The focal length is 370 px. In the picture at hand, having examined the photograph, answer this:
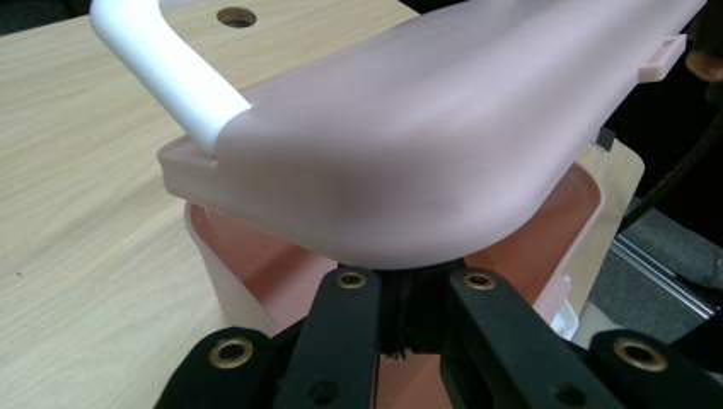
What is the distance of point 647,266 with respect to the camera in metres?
1.185

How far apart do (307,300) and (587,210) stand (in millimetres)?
204

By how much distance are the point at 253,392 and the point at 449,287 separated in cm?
4.2

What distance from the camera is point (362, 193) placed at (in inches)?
2.92

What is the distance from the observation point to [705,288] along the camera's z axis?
115.6 centimetres

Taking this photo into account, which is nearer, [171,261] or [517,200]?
[517,200]

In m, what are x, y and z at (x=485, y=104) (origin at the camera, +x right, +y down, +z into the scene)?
(0.025, -0.020, 0.075)

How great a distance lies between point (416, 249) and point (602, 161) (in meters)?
0.490

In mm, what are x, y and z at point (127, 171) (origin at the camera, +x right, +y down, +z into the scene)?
(-204, -29, 319)

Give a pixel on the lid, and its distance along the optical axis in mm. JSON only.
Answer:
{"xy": [444, 128], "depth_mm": 71}

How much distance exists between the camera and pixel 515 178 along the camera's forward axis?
8.2 cm

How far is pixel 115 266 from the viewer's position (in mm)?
272

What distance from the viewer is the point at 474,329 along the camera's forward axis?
0.062 metres

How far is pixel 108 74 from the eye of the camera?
377 mm

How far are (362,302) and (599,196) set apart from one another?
0.225m

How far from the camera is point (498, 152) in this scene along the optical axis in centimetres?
7.8

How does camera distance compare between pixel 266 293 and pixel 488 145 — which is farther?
pixel 266 293

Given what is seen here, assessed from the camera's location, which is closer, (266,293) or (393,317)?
(393,317)
